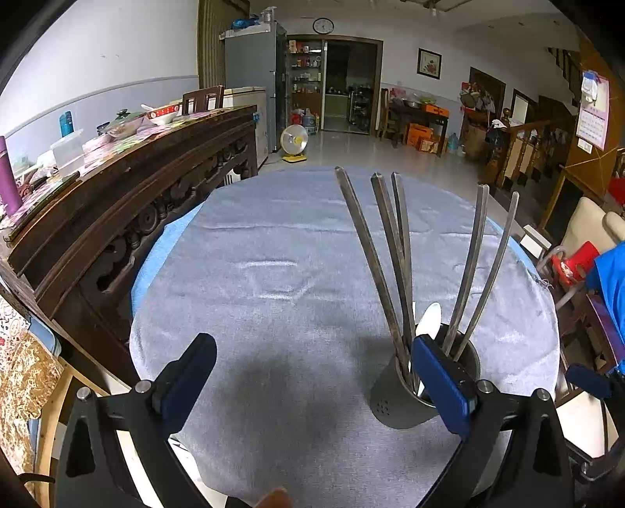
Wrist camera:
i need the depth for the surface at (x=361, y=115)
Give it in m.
4.065 m

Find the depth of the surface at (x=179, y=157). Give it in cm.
43.6 cm

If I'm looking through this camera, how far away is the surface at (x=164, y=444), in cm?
4.1 cm

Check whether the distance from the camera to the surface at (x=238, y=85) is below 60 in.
nope

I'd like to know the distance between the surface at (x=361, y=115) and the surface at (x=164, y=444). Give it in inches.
205.6 in

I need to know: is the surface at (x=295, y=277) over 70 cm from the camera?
nope

